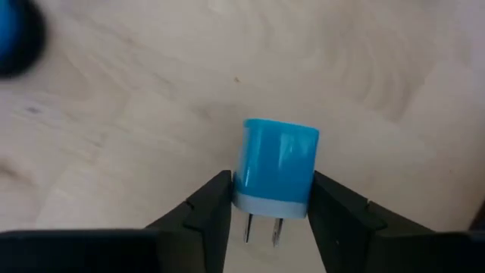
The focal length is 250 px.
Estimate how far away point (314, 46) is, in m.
0.13
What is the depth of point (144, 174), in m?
0.13
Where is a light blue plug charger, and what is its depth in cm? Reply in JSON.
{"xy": [273, 175], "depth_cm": 9.3}
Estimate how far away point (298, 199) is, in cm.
9.3
